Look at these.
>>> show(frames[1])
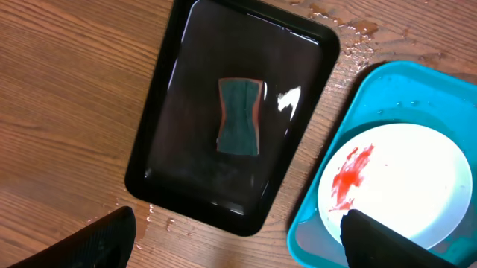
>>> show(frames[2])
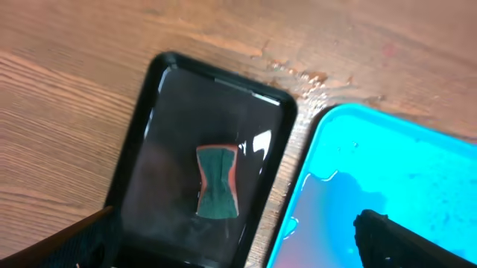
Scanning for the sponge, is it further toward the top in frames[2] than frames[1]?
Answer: no
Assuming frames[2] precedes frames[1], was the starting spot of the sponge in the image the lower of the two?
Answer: yes
